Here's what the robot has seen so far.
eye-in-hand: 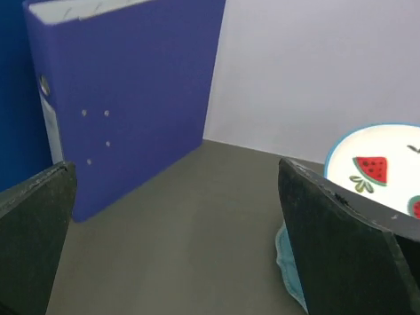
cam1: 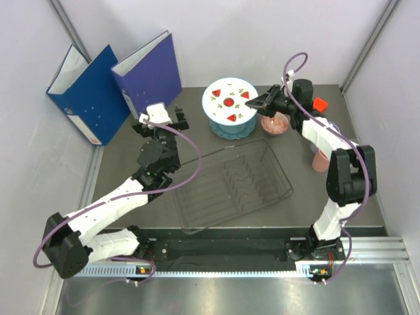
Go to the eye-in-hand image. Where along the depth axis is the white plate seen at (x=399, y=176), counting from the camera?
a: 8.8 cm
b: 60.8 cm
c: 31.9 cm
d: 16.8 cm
c
